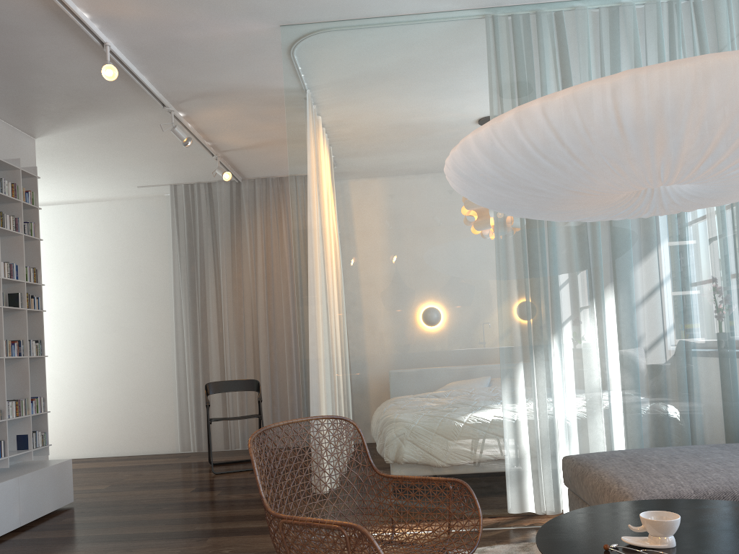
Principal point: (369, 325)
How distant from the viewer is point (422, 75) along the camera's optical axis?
11.3ft

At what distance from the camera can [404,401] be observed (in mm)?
3401

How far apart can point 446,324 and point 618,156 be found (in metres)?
1.71

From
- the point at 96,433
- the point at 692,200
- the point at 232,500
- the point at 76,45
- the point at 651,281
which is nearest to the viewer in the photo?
the point at 692,200

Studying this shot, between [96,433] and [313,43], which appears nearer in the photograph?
[313,43]

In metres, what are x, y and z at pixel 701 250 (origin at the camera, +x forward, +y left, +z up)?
(3.35, -1.74, 0.39)

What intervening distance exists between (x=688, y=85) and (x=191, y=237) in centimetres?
558

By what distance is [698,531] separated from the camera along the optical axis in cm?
162

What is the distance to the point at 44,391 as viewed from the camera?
4536 millimetres

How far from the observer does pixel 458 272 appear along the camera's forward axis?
3.41 meters

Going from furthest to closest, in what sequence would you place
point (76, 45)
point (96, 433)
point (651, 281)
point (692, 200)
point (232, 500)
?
point (96, 433)
point (232, 500)
point (76, 45)
point (651, 281)
point (692, 200)

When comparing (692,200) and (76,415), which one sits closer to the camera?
(692,200)

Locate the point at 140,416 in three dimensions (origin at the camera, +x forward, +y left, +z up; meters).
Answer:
(6.82, 2.45, -0.98)

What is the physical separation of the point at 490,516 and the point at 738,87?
7.94 feet

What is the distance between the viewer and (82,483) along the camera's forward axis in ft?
17.6

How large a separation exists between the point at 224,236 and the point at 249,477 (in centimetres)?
253

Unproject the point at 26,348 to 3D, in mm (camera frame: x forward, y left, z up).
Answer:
(4350, 2339, -157)

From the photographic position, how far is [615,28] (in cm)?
341

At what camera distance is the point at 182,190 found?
653 centimetres

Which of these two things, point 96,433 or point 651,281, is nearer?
point 651,281

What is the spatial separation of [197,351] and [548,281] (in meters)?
4.09

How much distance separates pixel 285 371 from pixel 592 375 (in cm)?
369

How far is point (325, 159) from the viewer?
347 centimetres
